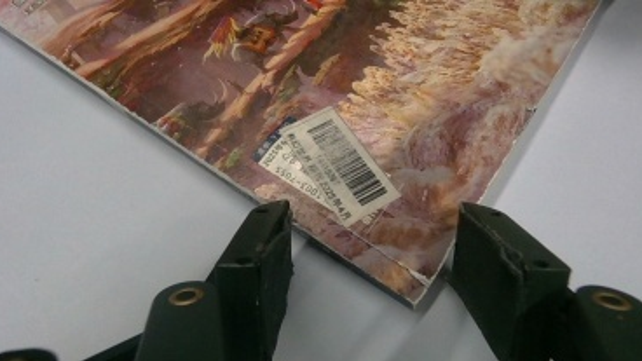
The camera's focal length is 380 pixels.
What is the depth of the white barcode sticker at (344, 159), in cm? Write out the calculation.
Actual size: about 2.0 cm
Opposite edges: (315, 182), (362, 146)
Apparent size = sqrt((362 - 315)^2 + (182 - 146)^2) = 59 px
Depth = focal length * actual size / apparent size = 380 * 2.0 / 59 = 12.9 cm
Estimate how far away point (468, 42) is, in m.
0.144
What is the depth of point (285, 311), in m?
0.099
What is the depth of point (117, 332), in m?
0.101
